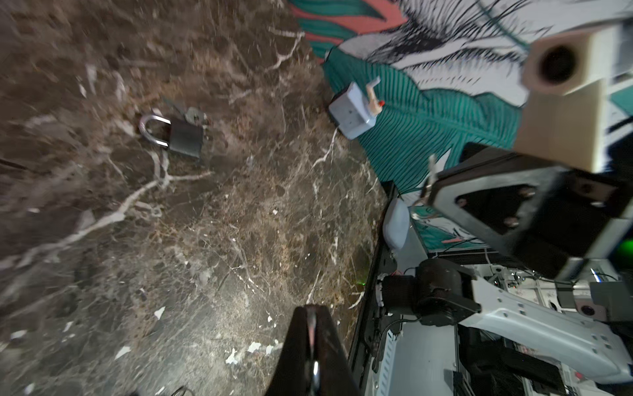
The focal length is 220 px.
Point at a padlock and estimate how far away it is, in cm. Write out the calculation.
Pixel: (185, 134)
Edge pixels: (166, 147), (175, 119)
Span in the image = sqrt((175 - 166)^2 + (147 - 119)^2) = 29 px
Physical span: about 2.7 cm
Depth = focal length * physical span / span in the image = 220 * 2.7 / 29 = 20.5 cm
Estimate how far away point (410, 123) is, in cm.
53.5
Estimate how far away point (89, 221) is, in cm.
15.8
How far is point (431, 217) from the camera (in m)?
0.656
